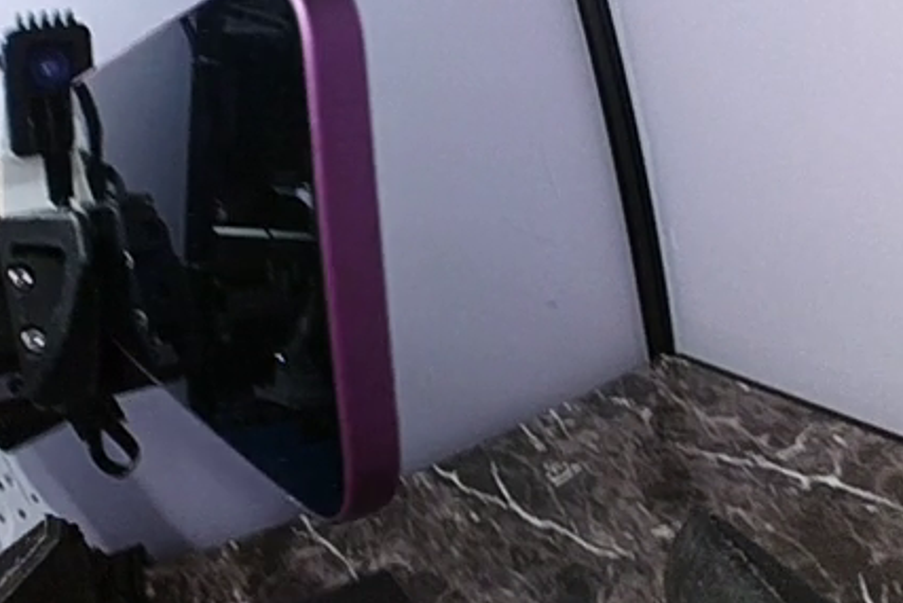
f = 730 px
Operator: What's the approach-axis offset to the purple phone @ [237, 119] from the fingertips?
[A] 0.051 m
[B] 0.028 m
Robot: B
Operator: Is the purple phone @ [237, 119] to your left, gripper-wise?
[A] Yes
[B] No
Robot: A
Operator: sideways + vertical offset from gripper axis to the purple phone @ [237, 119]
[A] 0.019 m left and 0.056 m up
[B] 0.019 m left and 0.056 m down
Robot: A
